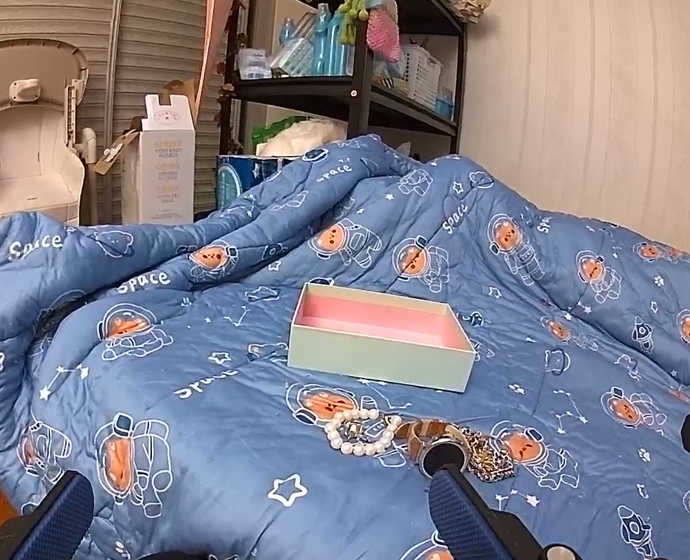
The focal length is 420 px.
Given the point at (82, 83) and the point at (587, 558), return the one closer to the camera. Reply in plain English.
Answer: The point at (587, 558), by the look of it.
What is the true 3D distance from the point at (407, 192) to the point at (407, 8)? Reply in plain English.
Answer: It's about 109.1 cm.
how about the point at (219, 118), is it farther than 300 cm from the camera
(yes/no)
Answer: No
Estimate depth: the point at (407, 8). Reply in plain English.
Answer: 134.7 cm or so.
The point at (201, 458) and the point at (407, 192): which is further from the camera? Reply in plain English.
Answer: The point at (407, 192), it's more distant.
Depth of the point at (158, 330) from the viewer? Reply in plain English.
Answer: About 43.7 cm from the camera.
